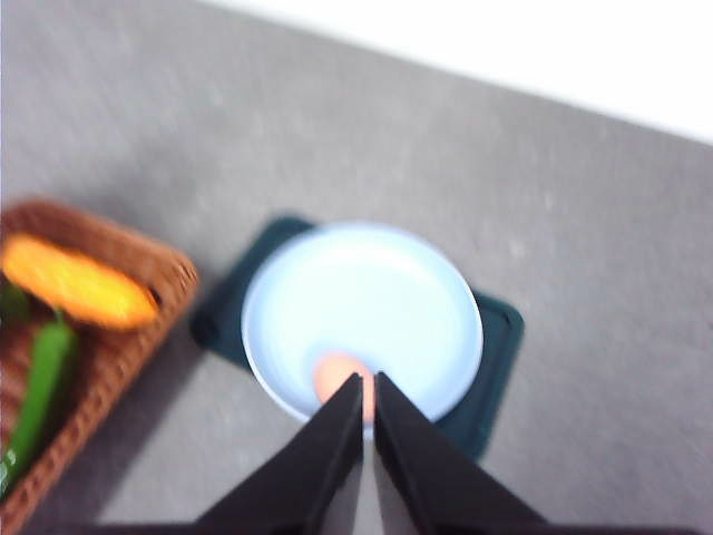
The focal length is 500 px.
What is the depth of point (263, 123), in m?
0.630
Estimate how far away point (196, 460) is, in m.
0.378
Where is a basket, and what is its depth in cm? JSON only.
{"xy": [119, 367], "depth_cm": 35.7}
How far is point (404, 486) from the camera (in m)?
0.077
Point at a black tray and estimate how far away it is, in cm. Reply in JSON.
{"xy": [466, 424], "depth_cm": 40.2}
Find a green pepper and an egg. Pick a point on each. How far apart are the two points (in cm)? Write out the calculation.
Green pepper: pixel (56, 348), depth ≈ 37.9 cm
Egg: pixel (335, 367), depth ≈ 37.9 cm
Offset across the image ≈ 21.0 cm
Depth offset = 37.9 − 37.9 = 0.0 cm
Straight-line distance = √(offset across the image² + depth offset²) = √(21.0² + 0.0²) = 21.0 cm
